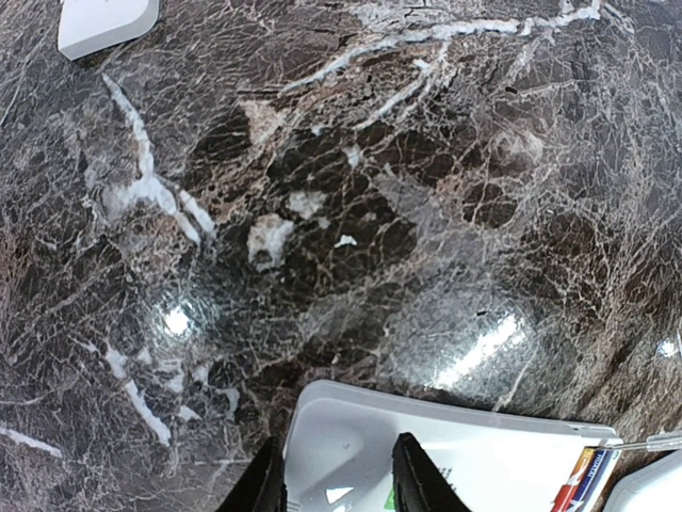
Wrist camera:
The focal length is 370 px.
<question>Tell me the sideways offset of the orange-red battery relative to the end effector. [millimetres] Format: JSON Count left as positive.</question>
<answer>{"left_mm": -90}</answer>
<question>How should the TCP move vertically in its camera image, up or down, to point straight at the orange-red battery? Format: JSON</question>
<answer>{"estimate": "down"}</answer>
